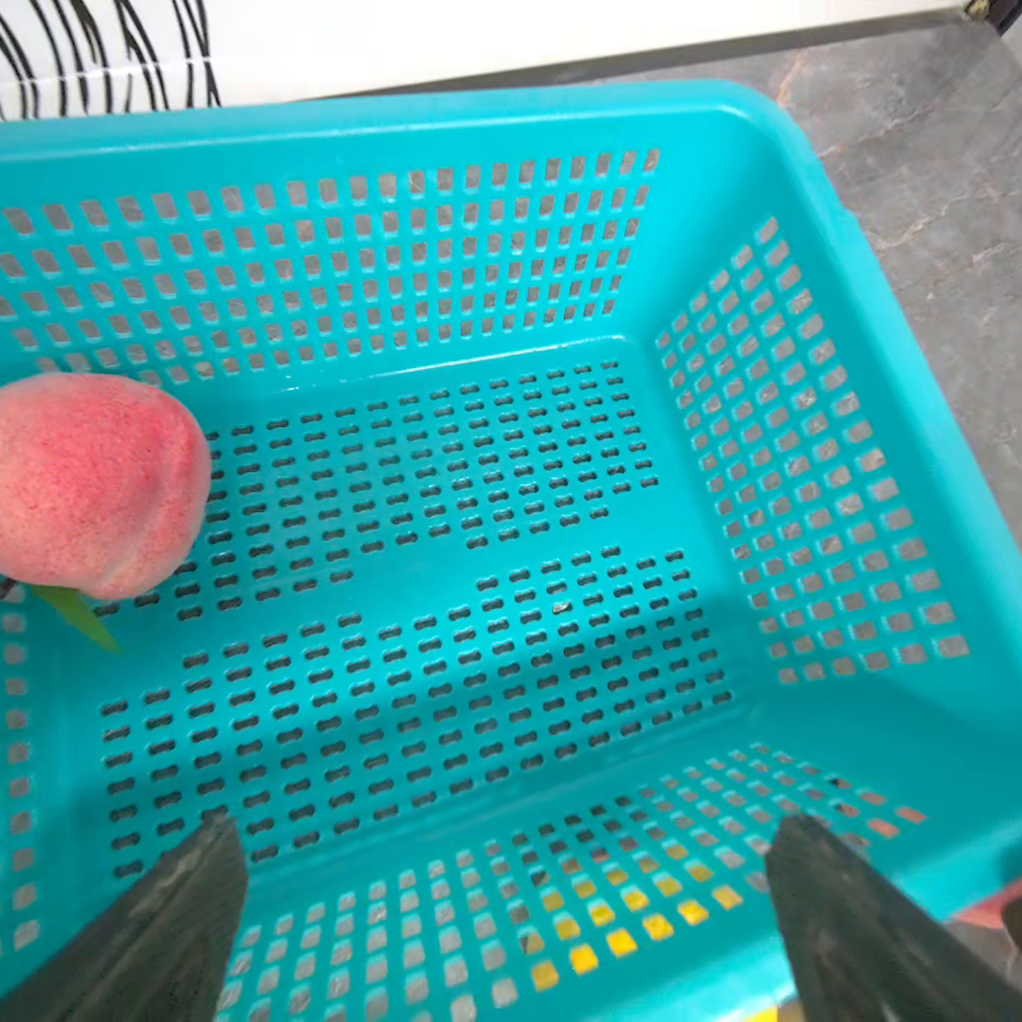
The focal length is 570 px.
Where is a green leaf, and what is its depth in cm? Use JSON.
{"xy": [103, 640], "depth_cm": 22.5}
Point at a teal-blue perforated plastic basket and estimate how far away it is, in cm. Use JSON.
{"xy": [597, 594], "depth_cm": 26.3}
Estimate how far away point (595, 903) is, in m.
0.17
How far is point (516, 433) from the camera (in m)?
0.28
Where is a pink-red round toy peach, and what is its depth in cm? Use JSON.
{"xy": [75, 462], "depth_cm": 18.3}
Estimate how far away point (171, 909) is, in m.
0.07
